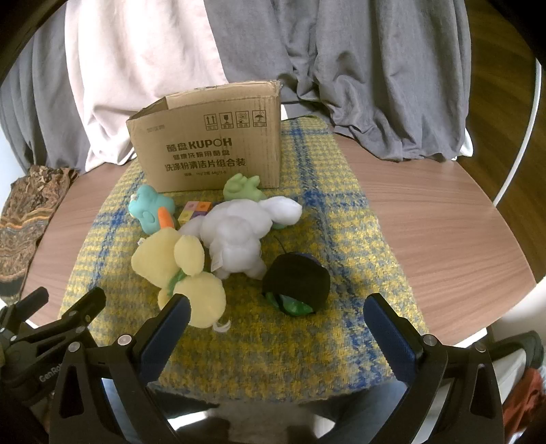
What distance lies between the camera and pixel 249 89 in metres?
0.316

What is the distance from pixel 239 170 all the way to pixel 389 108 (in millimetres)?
387

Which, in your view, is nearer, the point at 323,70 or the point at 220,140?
the point at 220,140

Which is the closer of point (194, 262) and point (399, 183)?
point (194, 262)

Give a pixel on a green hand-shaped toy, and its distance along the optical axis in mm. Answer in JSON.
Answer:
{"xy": [242, 188], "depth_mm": 271}

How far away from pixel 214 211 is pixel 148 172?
18.1 centimetres

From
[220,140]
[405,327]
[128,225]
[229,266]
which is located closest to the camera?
[405,327]

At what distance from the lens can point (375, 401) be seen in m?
0.134

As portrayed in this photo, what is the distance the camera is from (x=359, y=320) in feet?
0.627

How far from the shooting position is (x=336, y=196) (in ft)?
1.020

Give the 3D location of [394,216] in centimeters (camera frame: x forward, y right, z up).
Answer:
(29.1, 18.8, 2.8)

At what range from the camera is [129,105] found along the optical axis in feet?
1.206

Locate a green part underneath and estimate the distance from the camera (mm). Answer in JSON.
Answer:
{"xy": [296, 306], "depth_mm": 168}

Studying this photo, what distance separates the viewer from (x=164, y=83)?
385mm

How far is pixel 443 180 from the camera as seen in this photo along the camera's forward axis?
0.363 metres

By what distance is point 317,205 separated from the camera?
0.967 feet

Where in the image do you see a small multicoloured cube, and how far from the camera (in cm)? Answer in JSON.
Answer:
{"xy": [196, 210], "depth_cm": 27.9}

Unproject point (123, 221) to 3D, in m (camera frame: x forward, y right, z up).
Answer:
(0.302, -0.268, 0.024)

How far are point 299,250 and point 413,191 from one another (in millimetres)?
271

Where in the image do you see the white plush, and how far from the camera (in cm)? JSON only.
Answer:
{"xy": [239, 232], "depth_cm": 19.8}

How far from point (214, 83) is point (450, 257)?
66.2cm
